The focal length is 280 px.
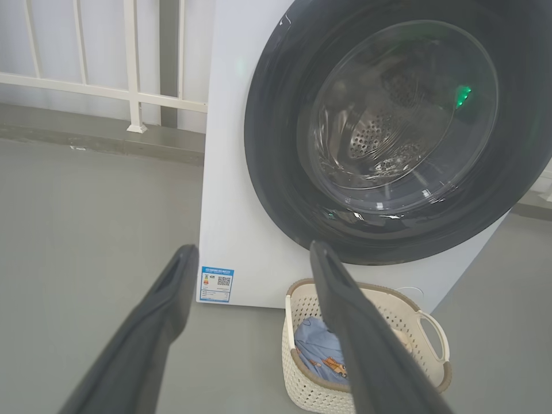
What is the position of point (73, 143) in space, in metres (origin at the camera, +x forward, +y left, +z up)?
(1.108, 0.825, 0.259)

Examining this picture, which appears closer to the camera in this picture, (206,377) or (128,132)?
(206,377)

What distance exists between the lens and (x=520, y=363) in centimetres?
67.9

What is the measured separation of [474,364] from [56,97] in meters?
1.701

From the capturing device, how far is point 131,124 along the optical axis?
3.871 feet

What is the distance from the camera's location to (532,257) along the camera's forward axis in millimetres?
1090

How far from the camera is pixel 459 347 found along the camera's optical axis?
0.684 metres

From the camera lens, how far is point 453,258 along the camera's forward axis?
2.010 ft

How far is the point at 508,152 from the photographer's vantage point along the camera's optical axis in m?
0.448

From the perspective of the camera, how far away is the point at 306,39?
33.6cm

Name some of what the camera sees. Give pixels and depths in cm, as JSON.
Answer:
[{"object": "door", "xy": [274, 144], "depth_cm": 41.1}, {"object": "white railing", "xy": [67, 86], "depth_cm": 107.9}]

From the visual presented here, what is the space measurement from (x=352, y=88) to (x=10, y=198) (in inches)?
38.15

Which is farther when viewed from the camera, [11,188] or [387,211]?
[11,188]

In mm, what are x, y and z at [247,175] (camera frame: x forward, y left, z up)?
(454, 46, 51)

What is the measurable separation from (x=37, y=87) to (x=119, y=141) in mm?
452

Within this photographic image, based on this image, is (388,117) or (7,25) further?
(7,25)

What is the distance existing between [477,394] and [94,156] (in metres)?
1.360

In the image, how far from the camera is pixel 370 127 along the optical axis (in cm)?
47.4
